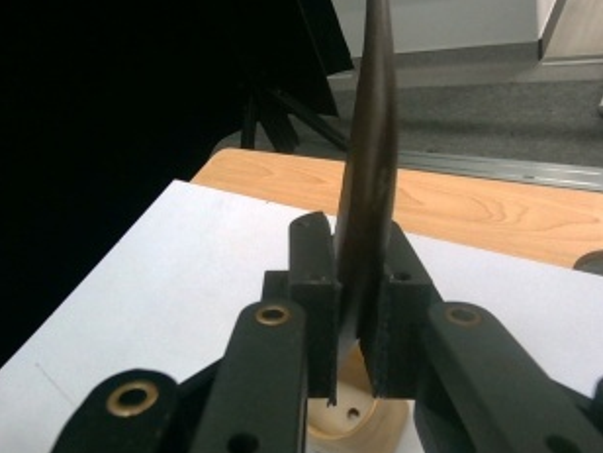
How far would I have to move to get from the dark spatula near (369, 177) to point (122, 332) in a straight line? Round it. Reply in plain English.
Around 47 cm, point to point.
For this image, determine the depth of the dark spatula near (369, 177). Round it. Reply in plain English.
Its depth is about 7 cm.
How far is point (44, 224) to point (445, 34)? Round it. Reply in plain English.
approx 153 cm
